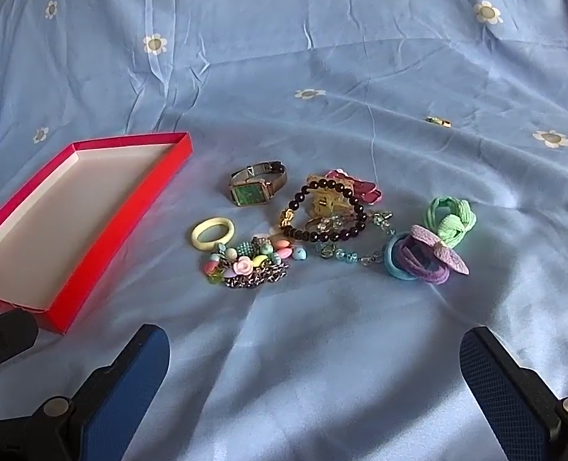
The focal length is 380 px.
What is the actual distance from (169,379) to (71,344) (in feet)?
0.317

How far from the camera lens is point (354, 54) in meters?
0.542

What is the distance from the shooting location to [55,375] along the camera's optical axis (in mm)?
202

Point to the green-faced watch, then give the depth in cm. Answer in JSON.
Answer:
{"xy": [257, 186], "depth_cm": 33.6}

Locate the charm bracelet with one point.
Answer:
(253,268)

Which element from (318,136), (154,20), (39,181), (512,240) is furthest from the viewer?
(154,20)

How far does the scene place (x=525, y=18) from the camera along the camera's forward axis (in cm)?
45.3

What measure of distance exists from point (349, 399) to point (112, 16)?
76.5 centimetres

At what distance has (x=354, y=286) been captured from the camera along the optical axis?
231 mm

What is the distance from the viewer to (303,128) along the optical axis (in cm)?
42.0

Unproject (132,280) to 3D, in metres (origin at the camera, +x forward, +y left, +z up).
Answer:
(0.277, 0.120, -0.039)

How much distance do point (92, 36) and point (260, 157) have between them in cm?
53.4

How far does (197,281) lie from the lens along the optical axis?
26.5 cm

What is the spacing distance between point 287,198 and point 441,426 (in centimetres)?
23.9

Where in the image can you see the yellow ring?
(211, 232)

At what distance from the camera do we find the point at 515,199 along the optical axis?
0.893ft

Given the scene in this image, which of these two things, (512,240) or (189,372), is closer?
(189,372)

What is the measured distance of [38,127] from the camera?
68.8 cm

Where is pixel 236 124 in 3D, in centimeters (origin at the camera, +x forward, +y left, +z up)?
(47.4, 6.4, 13.9)

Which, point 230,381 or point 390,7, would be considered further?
point 390,7

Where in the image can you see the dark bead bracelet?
(335, 214)

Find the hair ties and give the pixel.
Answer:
(426, 259)
